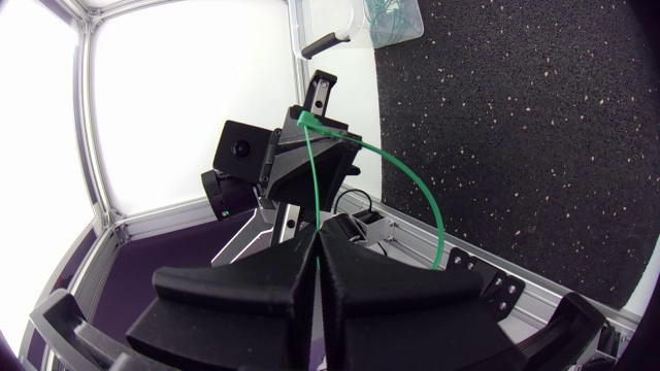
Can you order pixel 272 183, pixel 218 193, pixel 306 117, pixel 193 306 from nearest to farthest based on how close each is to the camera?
pixel 193 306 < pixel 306 117 < pixel 272 183 < pixel 218 193

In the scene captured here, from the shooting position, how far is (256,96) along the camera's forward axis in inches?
28.57

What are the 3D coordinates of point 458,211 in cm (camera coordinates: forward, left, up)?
(35.7, -24.2, -6.6)

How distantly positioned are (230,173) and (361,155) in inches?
17.50

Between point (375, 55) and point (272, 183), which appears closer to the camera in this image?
point (272, 183)

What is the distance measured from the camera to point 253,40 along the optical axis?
0.669 metres

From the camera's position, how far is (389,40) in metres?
0.353

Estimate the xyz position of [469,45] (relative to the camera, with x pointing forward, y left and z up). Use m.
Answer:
(0.260, -0.224, 0.193)

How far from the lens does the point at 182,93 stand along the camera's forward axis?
0.605 metres

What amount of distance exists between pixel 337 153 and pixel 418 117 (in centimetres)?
34.6

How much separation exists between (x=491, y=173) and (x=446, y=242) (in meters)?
0.151

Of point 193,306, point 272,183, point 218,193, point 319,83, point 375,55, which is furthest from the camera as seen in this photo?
point 375,55

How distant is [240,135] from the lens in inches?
7.47

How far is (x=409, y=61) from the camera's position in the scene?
1.225ft

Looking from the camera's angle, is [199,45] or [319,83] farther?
[199,45]

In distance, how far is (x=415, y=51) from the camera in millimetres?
355

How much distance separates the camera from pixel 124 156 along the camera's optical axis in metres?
0.549

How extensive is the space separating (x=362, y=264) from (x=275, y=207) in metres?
0.201

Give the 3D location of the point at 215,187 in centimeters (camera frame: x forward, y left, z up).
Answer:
(23.2, 11.2, -1.4)

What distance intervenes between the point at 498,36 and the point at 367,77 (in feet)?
1.066

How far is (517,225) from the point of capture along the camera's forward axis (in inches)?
9.97

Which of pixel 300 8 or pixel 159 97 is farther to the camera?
pixel 159 97

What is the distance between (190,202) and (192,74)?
407 mm
